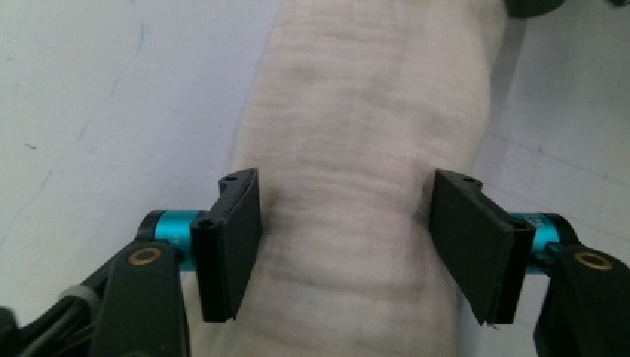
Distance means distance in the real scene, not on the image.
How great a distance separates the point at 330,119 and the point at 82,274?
0.305 feet

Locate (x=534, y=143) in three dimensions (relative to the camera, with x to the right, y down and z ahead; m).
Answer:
(0.083, -0.013, 0.121)

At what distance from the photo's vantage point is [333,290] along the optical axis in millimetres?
82

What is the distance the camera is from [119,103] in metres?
0.121

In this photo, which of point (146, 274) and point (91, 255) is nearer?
point (146, 274)

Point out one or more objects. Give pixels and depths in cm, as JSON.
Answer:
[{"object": "cloth", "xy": [357, 112], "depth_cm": 9.7}]

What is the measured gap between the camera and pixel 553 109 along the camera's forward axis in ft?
0.412

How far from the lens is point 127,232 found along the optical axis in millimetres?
107

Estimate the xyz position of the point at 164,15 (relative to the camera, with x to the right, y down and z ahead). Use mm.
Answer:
(-63, -68, 133)

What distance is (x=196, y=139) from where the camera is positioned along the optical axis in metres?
0.117

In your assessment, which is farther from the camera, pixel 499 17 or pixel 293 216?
pixel 499 17

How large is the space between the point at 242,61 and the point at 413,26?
0.214 feet

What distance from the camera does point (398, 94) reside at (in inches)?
3.91

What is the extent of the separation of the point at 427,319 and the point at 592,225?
0.250 ft

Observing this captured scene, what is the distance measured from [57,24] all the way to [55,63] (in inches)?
0.74

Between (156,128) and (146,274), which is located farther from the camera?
(156,128)

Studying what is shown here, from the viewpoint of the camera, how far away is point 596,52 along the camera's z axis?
0.134m

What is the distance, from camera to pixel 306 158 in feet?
0.304
